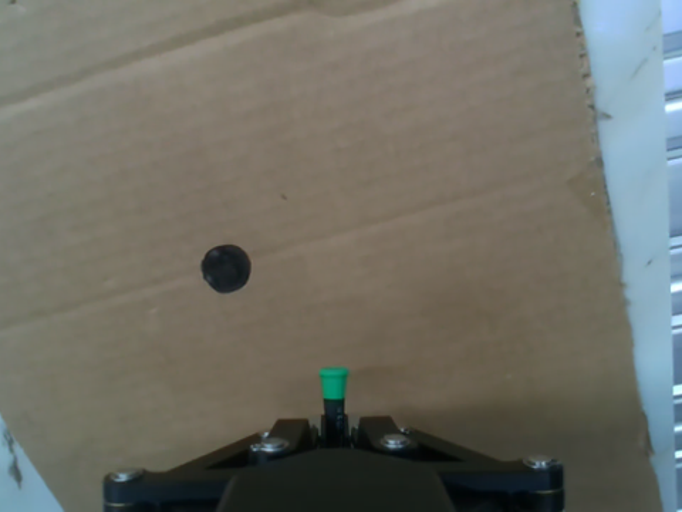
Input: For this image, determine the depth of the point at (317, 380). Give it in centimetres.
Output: ~29.3 cm.
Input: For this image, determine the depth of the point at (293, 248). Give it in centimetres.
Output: ~26.5 cm.
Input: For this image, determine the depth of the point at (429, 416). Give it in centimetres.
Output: ~30.0 cm.
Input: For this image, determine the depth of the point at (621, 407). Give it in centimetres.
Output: ~29.7 cm.
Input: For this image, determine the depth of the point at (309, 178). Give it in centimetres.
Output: ~25.2 cm.
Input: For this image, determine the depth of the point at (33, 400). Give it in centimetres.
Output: ~30.4 cm.
